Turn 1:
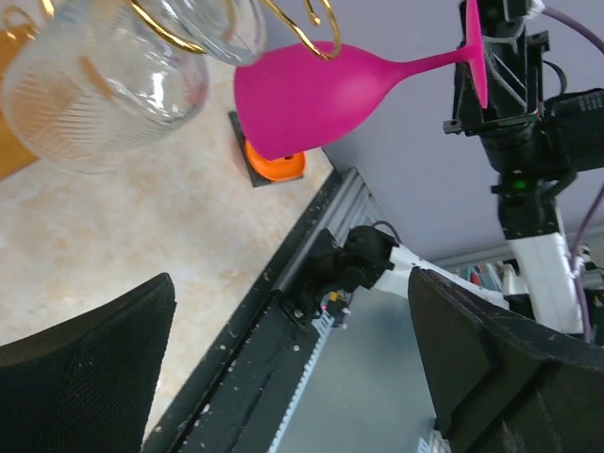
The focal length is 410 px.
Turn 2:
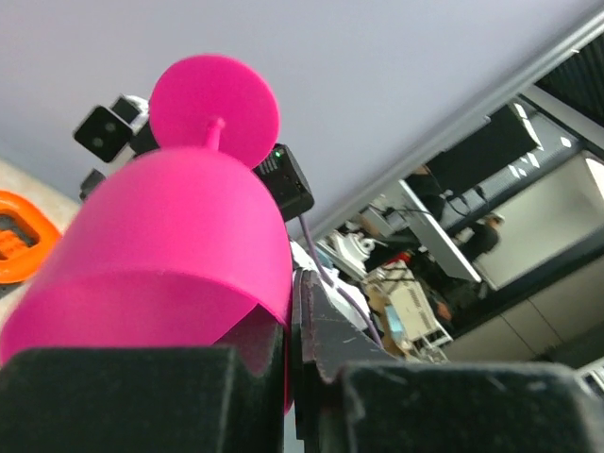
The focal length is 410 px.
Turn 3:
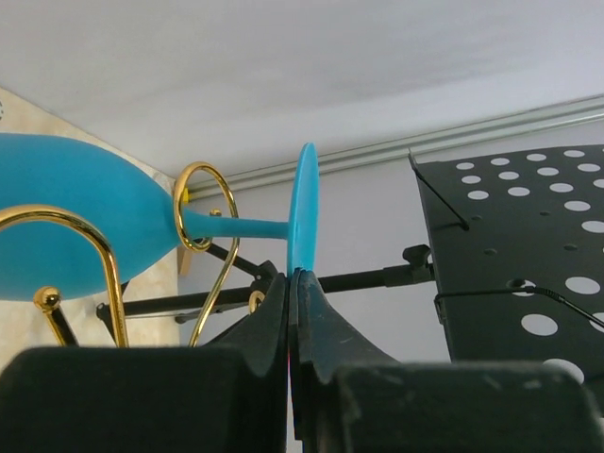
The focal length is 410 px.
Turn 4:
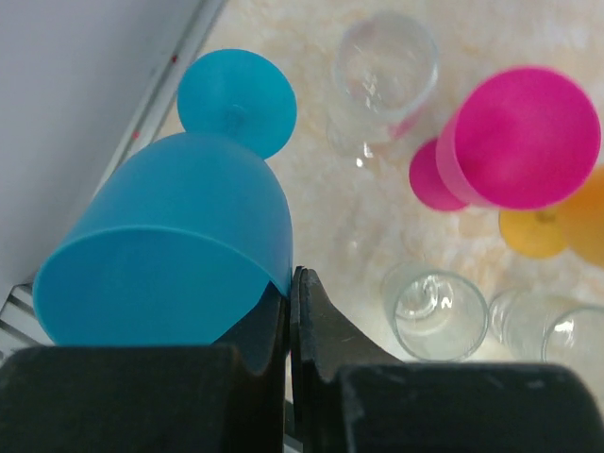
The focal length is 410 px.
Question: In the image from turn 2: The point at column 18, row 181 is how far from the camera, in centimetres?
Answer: About 61.8 centimeters.

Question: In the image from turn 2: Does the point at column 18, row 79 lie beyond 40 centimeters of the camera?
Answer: Yes

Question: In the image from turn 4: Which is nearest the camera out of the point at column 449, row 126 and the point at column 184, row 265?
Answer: The point at column 184, row 265 is in front.

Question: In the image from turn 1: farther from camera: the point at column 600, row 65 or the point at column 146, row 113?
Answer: the point at column 600, row 65

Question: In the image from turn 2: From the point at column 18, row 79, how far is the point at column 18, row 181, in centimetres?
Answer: 15.5 centimeters

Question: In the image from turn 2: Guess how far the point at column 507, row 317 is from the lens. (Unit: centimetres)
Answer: I'd estimate 397.6 centimeters.

